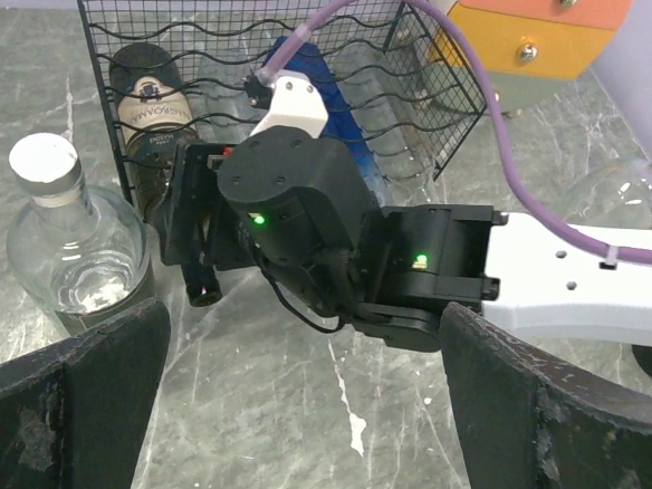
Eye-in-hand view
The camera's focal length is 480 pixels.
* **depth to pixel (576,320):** 0.25 m.
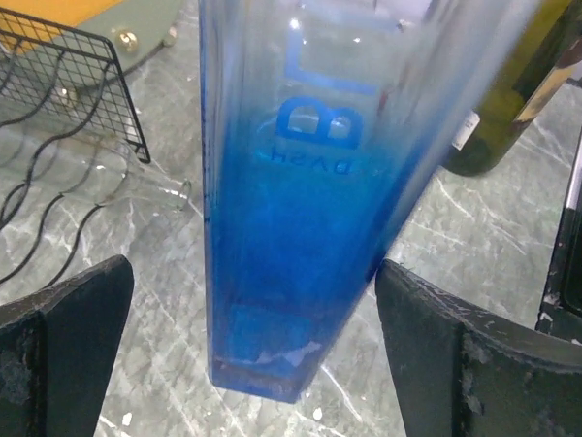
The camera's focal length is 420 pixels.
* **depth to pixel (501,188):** 0.45 m.
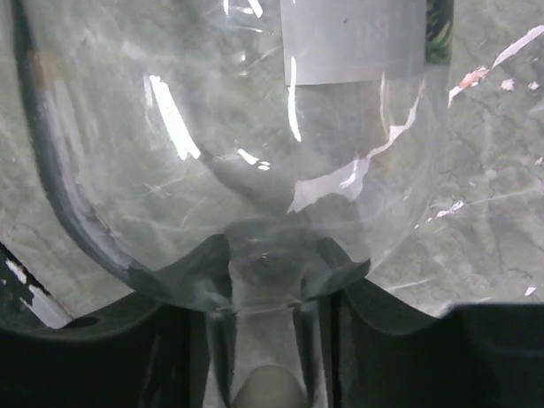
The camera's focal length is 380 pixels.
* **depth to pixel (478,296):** 0.15 m.
